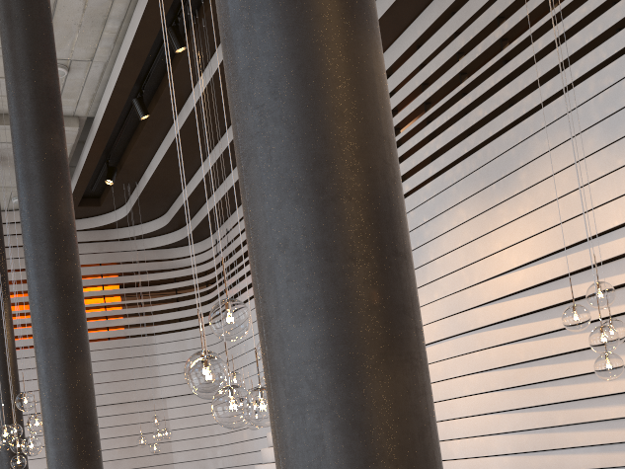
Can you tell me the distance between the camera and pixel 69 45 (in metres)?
9.42

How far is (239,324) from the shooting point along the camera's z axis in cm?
336

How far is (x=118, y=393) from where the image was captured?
1386cm

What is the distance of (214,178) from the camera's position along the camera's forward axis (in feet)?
40.3

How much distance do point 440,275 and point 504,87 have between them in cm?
172

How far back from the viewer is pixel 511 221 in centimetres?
695

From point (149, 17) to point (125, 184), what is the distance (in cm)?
475

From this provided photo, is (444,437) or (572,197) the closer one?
(572,197)

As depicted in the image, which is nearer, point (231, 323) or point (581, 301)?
point (231, 323)

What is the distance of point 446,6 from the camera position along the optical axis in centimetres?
780

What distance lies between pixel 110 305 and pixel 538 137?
935 cm

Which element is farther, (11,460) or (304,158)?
(11,460)

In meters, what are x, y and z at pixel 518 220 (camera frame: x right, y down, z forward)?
(1.58, -0.10, 6.82)

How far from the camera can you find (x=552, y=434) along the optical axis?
22.1ft

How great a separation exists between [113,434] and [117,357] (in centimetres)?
125

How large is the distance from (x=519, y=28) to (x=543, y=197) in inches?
55.5

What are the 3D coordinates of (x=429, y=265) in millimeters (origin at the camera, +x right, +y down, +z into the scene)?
(1066, 281, 7979)

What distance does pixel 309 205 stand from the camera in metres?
1.89

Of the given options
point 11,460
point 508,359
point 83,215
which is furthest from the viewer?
point 83,215

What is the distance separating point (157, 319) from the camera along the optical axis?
46.8 feet

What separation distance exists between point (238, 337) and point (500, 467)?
447 cm

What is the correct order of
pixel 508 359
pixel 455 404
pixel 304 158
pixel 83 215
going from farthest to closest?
pixel 83 215, pixel 455 404, pixel 508 359, pixel 304 158

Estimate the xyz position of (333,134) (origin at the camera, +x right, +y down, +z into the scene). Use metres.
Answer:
(0.04, -0.21, 1.93)
